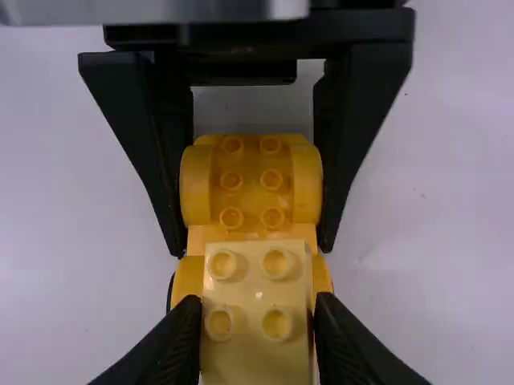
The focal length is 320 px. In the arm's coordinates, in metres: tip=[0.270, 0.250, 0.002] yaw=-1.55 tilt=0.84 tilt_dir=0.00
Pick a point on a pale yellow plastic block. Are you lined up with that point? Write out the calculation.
Pale yellow plastic block: at (255, 342)
Going straight down, the gripper lands at: (260, 311)
Gap right in the image ≈ -0.001 m
Gap up in the image ≈ -0.009 m
Image right, in the arm's axes = (cos(yaw), sin(yaw)) = (cos(-1.55), sin(-1.55)) = (0.021, -1.000)
Image up, in the arm's axes = (-sin(yaw), cos(yaw)) = (1.000, 0.021)
Move = gap right × image right + gap up × image up = -0.001 × (0.021, -1.000) + (-0.009) × (1.000, 0.021) = (-0.009, 0.001) m
Target = tip + move = (0.270, 0.250) + (-0.009, 0.001) = (0.261, 0.251) m
Distance to move = √((-0.009)² + 0.001²) = 0.009 m
Lined up (within 0.02 m)? 0.009 < 0.02, so yes
